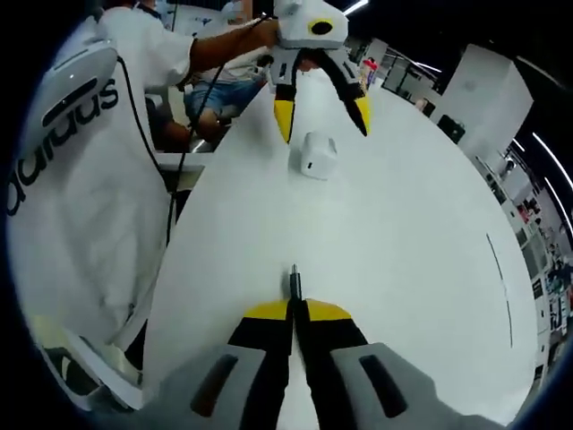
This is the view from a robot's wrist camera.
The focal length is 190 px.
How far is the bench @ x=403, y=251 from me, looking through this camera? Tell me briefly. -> Somewhere near 18.4 centimeters.
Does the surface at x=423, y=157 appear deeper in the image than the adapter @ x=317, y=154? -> Yes.
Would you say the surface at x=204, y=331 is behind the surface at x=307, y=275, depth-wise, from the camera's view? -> No.
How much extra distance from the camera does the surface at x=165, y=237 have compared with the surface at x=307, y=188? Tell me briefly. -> About 10.6 centimeters further away.
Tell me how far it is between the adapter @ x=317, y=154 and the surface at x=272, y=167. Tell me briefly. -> About 5.4 centimeters, straight-line.
